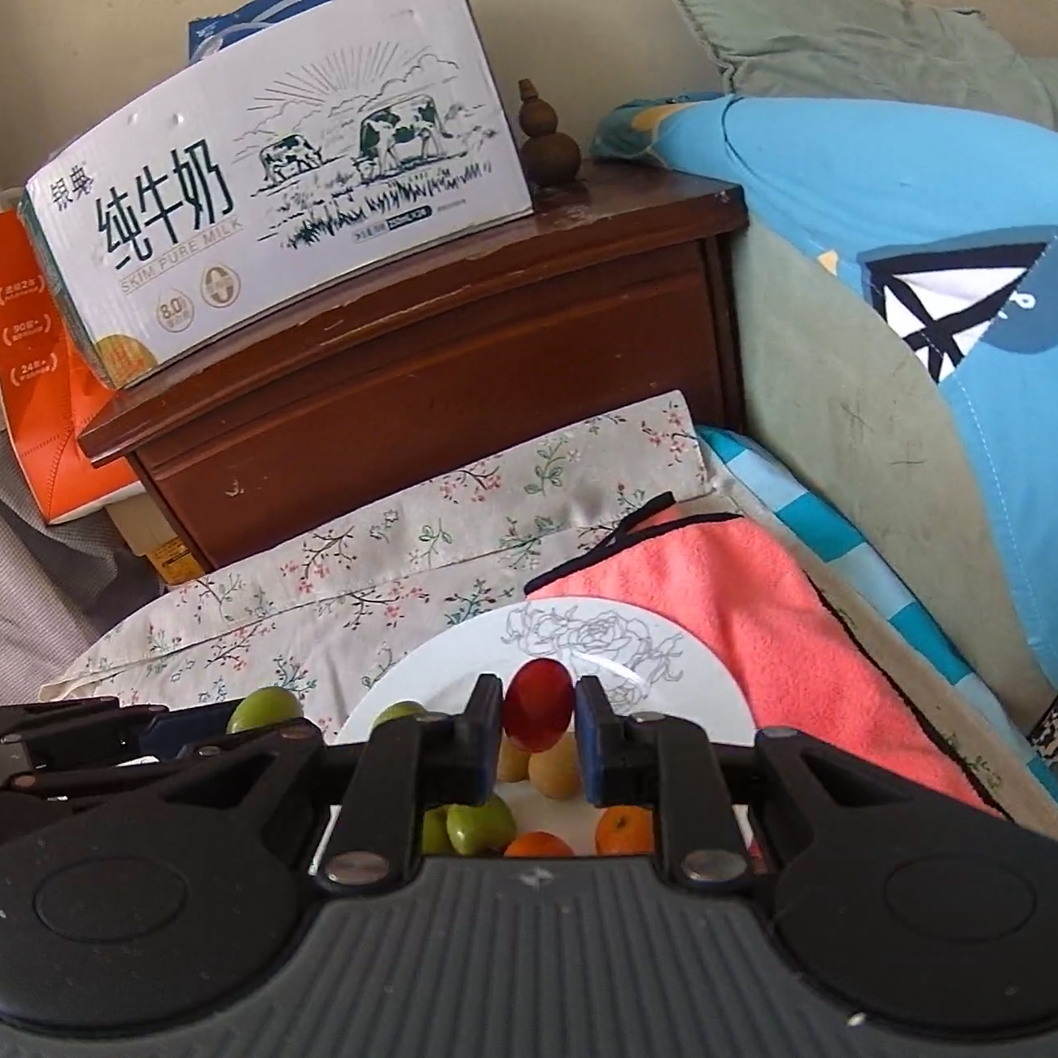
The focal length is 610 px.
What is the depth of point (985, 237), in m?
0.151
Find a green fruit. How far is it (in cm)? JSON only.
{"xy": [477, 828], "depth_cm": 21.5}
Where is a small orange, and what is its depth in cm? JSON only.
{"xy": [535, 842], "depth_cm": 20.2}
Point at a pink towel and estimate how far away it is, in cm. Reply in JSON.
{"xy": [712, 574], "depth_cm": 28.6}
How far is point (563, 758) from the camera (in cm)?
23.0
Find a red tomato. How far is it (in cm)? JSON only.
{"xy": [540, 696], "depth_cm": 13.3}
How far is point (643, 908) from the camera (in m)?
0.051
